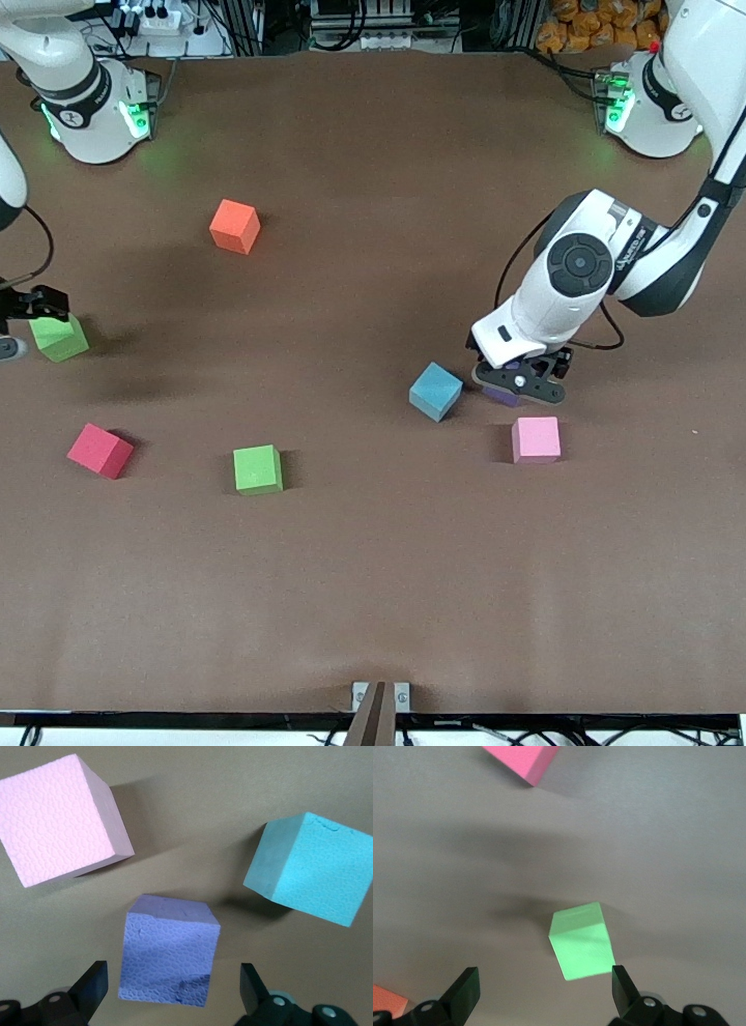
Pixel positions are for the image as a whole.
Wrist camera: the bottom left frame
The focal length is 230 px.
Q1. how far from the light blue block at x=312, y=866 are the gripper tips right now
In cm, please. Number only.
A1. 11.9

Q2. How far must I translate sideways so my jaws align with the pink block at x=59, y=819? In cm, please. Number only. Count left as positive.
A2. +6.3

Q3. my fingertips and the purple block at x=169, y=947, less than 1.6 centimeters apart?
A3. Nope.

